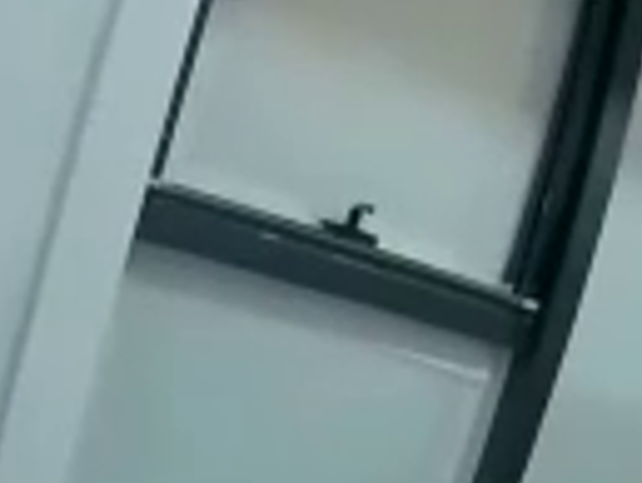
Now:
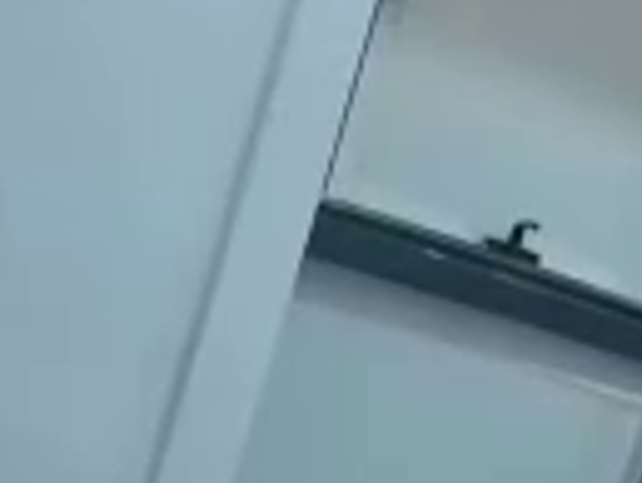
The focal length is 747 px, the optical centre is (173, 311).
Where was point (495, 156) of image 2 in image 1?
[330, 140]
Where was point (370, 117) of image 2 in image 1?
[204, 102]
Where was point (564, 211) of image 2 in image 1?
[400, 193]
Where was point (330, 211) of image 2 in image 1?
[163, 196]
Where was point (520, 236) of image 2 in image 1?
[356, 218]
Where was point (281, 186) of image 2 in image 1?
[109, 172]
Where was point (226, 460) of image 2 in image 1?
[59, 450]
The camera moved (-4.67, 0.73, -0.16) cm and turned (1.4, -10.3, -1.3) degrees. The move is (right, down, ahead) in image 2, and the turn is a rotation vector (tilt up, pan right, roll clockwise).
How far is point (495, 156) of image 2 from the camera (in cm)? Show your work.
Match in image 1: (330, 140)
Lens distortion: too large to triangulate
Depth by eye ≈ 125.6 cm
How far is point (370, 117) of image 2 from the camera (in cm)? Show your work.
Match in image 1: (204, 102)
Lens distortion: too large to triangulate
Depth by eye ≈ 123.4 cm
